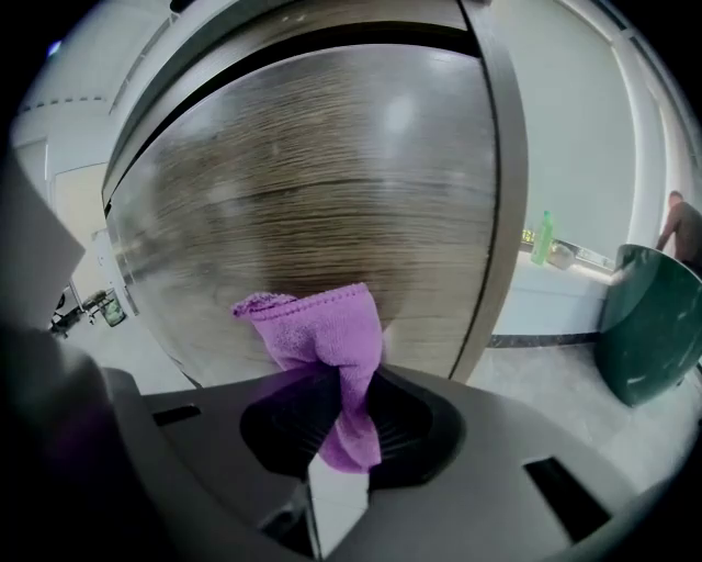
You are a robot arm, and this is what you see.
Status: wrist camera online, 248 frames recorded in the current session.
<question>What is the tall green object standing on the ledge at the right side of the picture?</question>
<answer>A green bottle</answer>
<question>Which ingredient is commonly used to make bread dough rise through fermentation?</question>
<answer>Yeast</answer>
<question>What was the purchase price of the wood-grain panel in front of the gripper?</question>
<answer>The photo cannot show that.</answer>
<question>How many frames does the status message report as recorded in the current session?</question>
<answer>The status message reports 248 frames recorded.</answer>
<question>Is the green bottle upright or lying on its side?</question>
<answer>Upright</answer>
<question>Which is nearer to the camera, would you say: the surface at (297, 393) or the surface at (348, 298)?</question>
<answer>The surface at (297, 393)</answer>
